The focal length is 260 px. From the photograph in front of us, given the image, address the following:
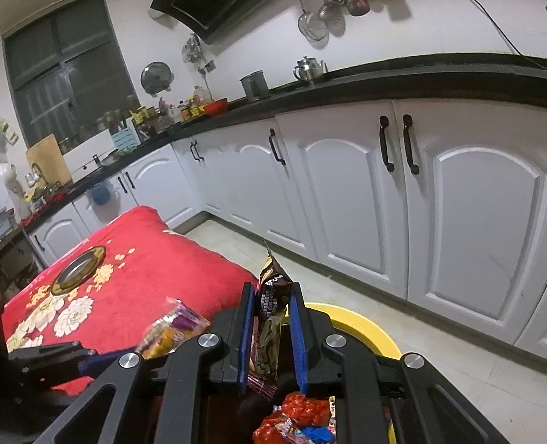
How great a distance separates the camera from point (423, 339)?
642 mm

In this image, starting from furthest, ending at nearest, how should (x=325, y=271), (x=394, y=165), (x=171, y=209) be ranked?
(x=171, y=209) → (x=325, y=271) → (x=394, y=165)

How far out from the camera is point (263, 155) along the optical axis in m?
0.91

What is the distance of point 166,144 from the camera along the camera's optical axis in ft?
5.51

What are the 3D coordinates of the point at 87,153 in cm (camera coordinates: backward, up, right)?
(-175.9, 60.6, -161.4)

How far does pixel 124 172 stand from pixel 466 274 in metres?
1.88

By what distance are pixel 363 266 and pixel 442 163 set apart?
475 mm

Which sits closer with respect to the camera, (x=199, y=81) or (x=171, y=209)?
(x=171, y=209)

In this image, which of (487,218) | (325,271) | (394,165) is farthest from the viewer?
(325,271)

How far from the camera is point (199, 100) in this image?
1842 millimetres

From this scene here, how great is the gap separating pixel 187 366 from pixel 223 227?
69.53 inches

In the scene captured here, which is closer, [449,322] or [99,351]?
[99,351]

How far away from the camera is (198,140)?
1.31 metres

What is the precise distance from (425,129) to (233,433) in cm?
63.0

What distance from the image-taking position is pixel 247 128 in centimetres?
89.0

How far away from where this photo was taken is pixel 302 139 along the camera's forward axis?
2.331ft

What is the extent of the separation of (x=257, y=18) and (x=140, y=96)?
1.34 metres

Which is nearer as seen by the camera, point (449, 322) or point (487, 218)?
point (487, 218)

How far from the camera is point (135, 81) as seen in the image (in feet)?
6.05

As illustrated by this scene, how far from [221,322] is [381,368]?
0.06 meters

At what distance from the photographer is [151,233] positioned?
54.2 centimetres

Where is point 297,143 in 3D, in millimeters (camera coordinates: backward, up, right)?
(-737, 232, 69)

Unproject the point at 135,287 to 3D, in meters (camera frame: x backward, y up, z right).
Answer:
(-0.382, -0.110, -0.233)
